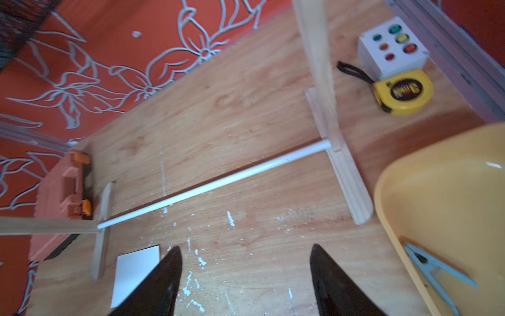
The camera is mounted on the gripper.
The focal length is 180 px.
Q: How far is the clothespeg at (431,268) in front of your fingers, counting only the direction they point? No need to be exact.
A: Close to 0.06 m.
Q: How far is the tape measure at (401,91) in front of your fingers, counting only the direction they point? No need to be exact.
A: Close to 0.20 m.
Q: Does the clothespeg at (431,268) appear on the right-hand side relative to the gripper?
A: Yes.
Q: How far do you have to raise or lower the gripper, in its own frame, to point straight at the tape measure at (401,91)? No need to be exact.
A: You'd move 0.05 m up.
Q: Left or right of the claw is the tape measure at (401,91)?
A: Right, no doubt.
